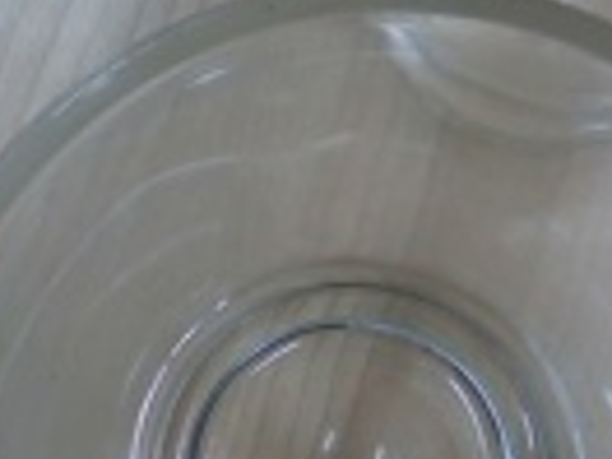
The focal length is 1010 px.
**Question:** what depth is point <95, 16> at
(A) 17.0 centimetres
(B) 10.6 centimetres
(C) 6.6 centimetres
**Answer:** A

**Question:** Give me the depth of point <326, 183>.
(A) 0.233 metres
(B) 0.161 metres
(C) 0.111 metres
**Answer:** B

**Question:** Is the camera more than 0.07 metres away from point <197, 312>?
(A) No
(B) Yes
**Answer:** B

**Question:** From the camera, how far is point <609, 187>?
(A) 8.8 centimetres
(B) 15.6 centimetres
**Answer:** B

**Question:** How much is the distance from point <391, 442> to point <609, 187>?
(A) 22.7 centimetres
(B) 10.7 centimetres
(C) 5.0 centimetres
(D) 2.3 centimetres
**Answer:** C

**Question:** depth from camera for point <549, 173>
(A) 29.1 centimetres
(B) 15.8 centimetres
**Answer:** B

